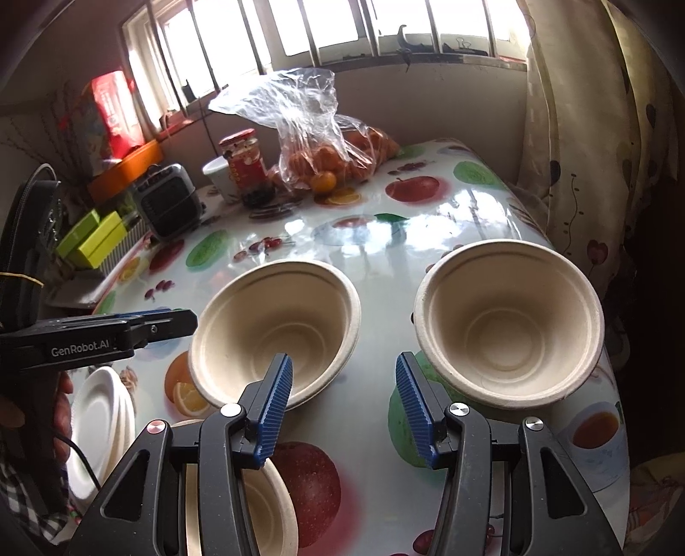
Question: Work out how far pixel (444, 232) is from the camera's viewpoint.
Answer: Approx. 274 mm

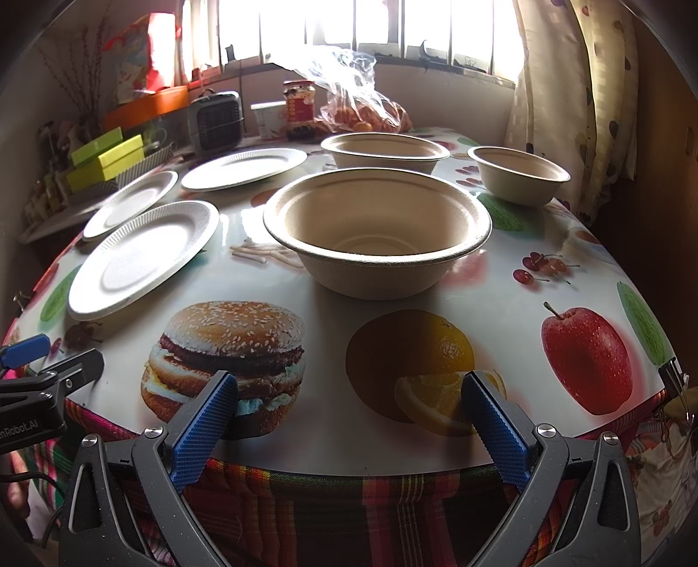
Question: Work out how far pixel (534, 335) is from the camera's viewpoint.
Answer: Approx. 131 mm

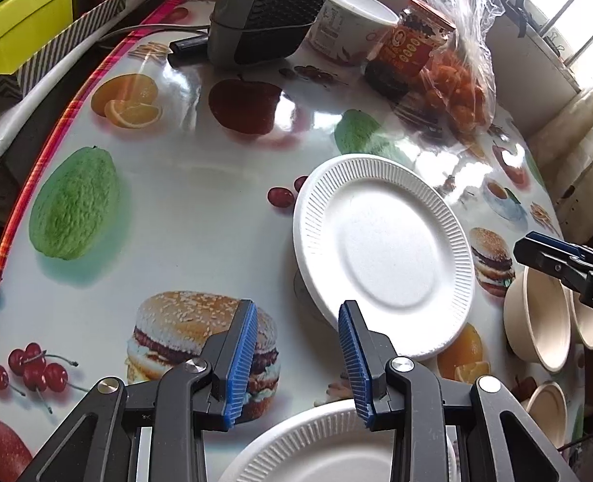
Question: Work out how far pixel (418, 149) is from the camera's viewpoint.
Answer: Approx. 312 mm

